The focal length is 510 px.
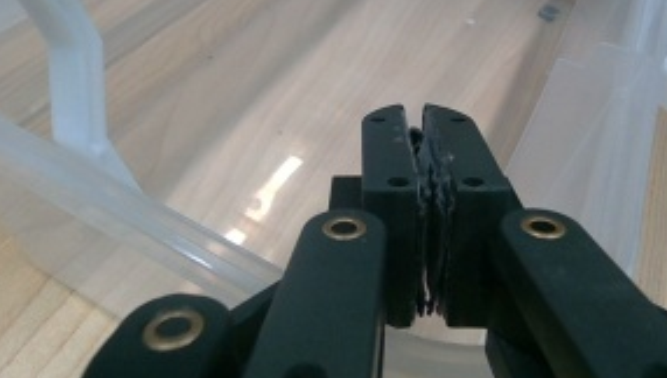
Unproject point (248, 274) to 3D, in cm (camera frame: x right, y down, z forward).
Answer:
(-1.2, 1.2, 7.5)

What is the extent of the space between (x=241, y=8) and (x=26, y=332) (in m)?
0.197

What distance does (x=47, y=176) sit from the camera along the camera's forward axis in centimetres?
9.2

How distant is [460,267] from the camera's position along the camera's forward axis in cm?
8.6

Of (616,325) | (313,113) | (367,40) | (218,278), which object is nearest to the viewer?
(616,325)

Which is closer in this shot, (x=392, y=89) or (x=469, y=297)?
(x=469, y=297)

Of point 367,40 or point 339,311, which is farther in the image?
point 367,40

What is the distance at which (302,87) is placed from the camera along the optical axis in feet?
0.833

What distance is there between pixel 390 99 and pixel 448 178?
0.170 meters

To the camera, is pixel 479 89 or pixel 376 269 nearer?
pixel 376 269

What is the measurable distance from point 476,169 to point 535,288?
0.029m

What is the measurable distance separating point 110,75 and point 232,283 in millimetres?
213

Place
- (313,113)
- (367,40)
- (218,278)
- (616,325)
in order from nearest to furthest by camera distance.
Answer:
(616,325)
(218,278)
(313,113)
(367,40)

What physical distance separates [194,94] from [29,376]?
0.437ft

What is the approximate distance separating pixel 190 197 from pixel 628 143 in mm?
161

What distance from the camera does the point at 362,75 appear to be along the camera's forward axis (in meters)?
0.261

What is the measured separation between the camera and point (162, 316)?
64 mm

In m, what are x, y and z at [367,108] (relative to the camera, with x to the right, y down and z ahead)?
(0.017, -0.040, 0.247)

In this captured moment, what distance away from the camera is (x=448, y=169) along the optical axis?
0.088 m

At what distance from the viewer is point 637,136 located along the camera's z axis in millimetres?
118

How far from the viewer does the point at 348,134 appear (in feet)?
0.774

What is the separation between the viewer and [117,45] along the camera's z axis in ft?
0.873

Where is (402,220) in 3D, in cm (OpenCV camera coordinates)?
(1.2, 0.5, 8.5)
